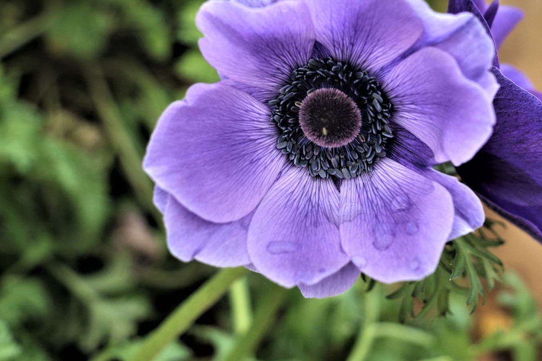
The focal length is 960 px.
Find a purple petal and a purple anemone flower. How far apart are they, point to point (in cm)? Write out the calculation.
Purple petal: pixel (215, 152), depth ≈ 17.4 cm
Purple anemone flower: pixel (325, 132), depth ≈ 17.8 cm
Offset in the image plane ≈ 2.0 cm
Depth offset = 17.8 − 17.4 = 0.4 cm
Total distance = √(offset in the image plane² + depth offset²) = √(2.0² + 0.4²) = 2.0 cm
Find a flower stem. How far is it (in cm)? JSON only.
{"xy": [175, 324], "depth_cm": 19.4}
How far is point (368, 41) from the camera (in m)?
0.17
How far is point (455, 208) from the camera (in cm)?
16.8
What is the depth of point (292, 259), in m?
0.17
